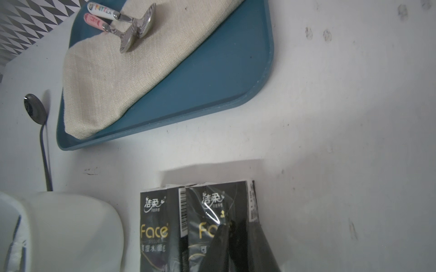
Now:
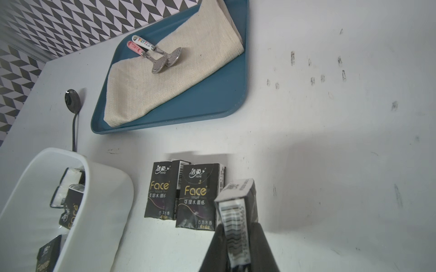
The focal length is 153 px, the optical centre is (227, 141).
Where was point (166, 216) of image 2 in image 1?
out of view
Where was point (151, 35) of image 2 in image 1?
[113, 1]
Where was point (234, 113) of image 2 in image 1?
[255, 96]
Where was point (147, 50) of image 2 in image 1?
[110, 21]
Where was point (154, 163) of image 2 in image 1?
[142, 194]
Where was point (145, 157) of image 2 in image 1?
[132, 177]
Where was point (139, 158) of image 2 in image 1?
[124, 179]
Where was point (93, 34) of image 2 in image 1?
[47, 17]
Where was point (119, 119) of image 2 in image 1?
[87, 128]
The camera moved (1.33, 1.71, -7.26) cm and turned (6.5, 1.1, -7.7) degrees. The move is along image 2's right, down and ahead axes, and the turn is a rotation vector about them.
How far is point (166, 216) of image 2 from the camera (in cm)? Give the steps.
Same point in image 1: out of view, so can't triangulate
Depth ≈ 15.9 cm
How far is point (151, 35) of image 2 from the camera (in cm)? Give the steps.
Same point in image 1: (113, 1)
Lens distortion: small, but non-square pixels can throw off triangulation
Depth ≈ 30.7 cm
